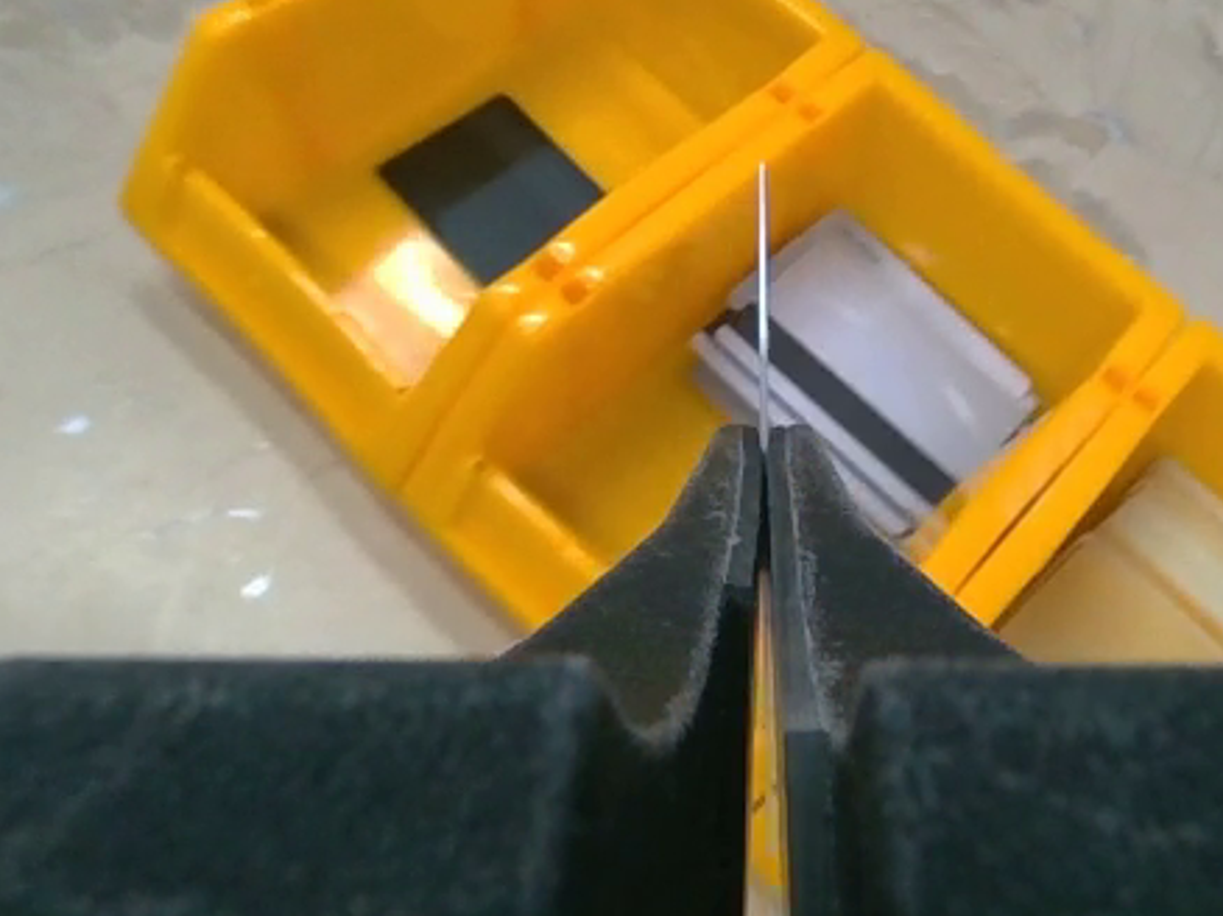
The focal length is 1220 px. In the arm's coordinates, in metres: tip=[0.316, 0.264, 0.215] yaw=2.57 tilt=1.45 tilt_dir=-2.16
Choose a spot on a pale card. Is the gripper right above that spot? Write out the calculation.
Pale card: pixel (1188, 599)
Where the gripper would land: (633, 778)
Gap right in the picture ≈ 0.152 m
Gap up in the picture ≈ 0.049 m
Picture right, in the arm's axes = (cos(yaw), sin(yaw)) = (cos(2.57), sin(2.57)) = (-0.841, 0.541)
Picture up, in the arm's axes = (-sin(yaw), cos(yaw)) = (-0.541, -0.841)
Move = gap right × picture right + gap up × picture up = 0.152 × (-0.841, 0.541) + 0.049 × (-0.541, -0.841) = (-0.154, 0.041) m
Goal = tip + move = (0.316, 0.264) + (-0.154, 0.041) = (0.162, 0.305) m
Length of the move = √((-0.154)² + 0.041²) = 0.159 m
Lined up (within 0.02 m)? 0.159 ≥ 0.02, so no
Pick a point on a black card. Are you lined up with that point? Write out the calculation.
Black card: pixel (492, 180)
Where the gripper would land: (633, 778)
Gap right in the picture ≈ -0.059 m
Gap up in the picture ≈ 0.183 m
Picture right, in the arm's axes = (cos(yaw), sin(yaw)) = (cos(2.57), sin(2.57)) = (-0.841, 0.541)
Picture up, in the arm's axes = (-sin(yaw), cos(yaw)) = (-0.541, -0.841)
Move = gap right × picture right + gap up × picture up = -0.059 × (-0.841, 0.541) + 0.183 × (-0.541, -0.841) = (-0.049, -0.186) m
Goal = tip + move = (0.316, 0.264) + (-0.049, -0.186) = (0.267, 0.078) m
Length of the move = √((-0.049)² + (-0.186)²) = 0.192 m
Lined up (within 0.02 m)? 0.192 ≥ 0.02, so no
